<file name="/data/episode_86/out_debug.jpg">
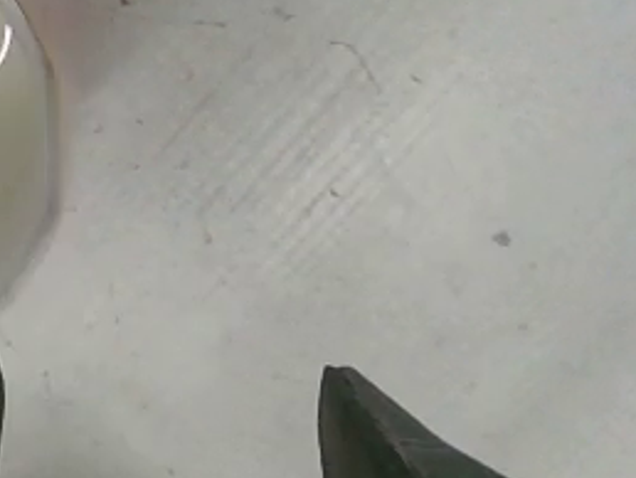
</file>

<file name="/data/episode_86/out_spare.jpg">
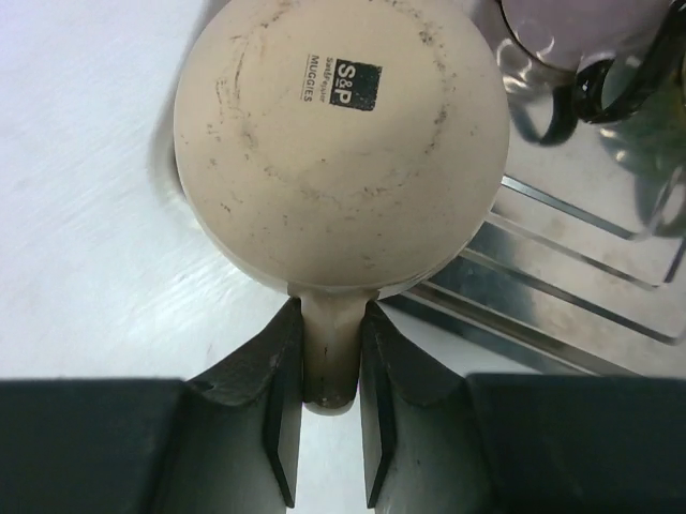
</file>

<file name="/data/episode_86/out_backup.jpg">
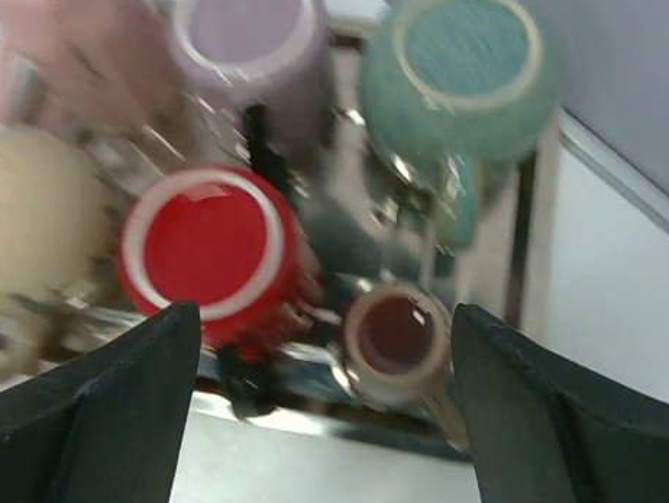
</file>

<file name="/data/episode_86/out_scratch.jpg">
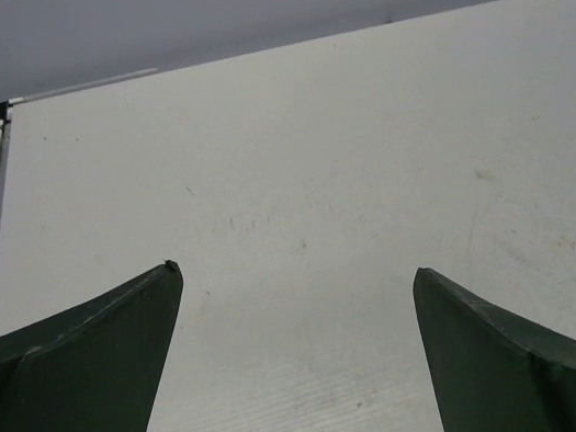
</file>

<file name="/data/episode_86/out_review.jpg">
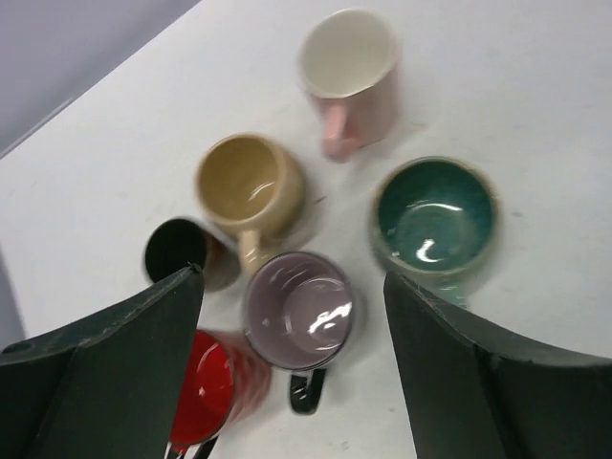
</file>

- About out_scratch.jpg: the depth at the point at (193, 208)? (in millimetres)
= 430
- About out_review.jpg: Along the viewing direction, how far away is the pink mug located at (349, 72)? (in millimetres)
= 321
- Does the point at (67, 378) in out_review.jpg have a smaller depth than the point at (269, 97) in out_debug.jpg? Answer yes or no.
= Yes.
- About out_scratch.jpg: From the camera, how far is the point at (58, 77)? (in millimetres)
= 543
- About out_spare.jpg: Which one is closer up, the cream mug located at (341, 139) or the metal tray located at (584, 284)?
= cream mug
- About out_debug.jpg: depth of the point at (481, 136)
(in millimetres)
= 278
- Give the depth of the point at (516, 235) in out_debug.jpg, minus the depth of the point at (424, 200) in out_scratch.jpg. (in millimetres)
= -119
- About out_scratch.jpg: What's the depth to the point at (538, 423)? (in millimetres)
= 66
